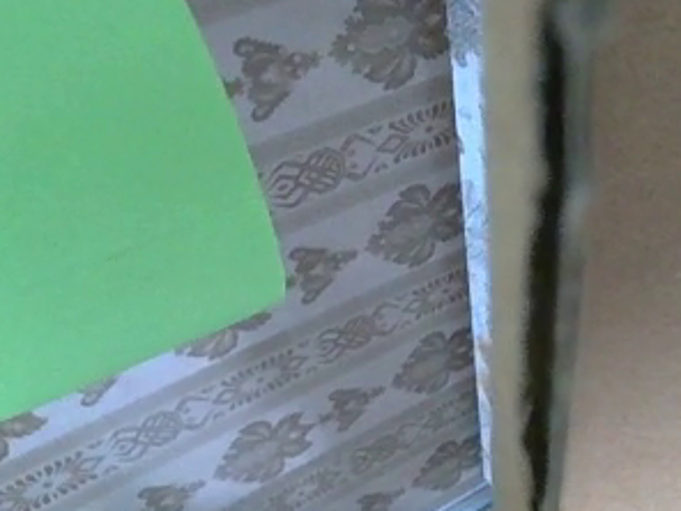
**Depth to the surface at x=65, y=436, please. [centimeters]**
54.6

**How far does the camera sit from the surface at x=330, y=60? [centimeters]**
46.3

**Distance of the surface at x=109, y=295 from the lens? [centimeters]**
13.5

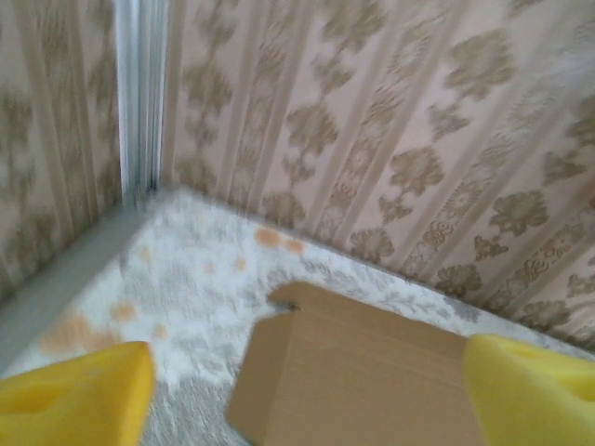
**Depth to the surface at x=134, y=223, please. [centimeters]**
48.3

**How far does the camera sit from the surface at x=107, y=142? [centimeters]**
45.7

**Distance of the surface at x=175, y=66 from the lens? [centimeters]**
44.6

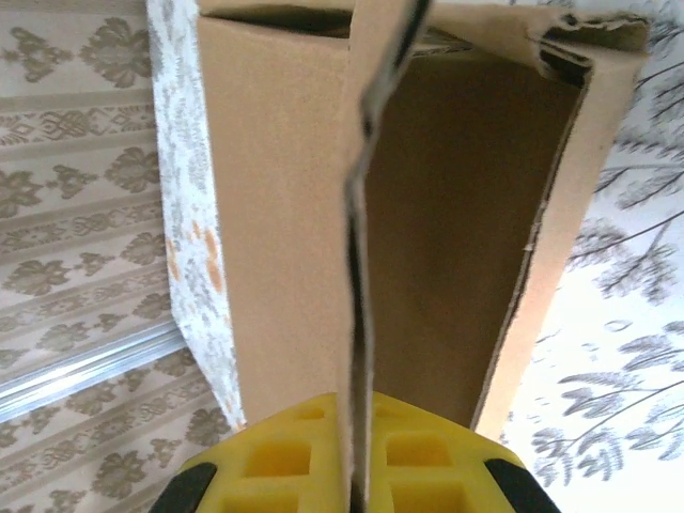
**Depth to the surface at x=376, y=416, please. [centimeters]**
7.9

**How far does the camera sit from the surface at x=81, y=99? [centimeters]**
41.5

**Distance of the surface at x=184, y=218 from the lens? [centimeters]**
48.1

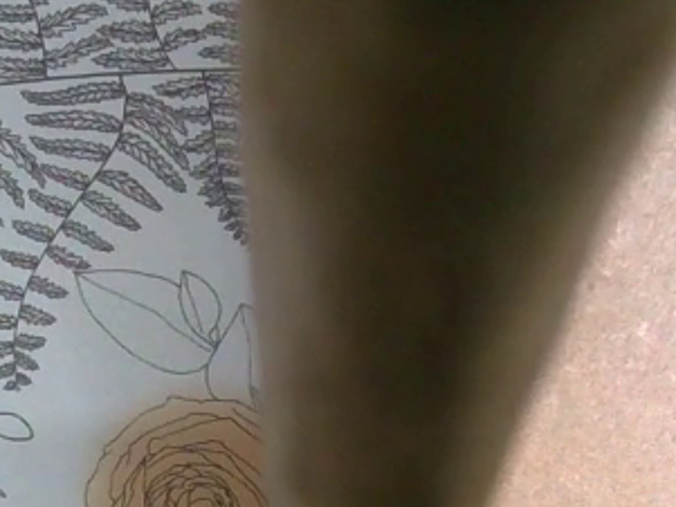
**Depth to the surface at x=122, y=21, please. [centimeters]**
14.1

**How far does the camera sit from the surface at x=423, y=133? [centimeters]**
12.4

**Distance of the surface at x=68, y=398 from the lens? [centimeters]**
14.1

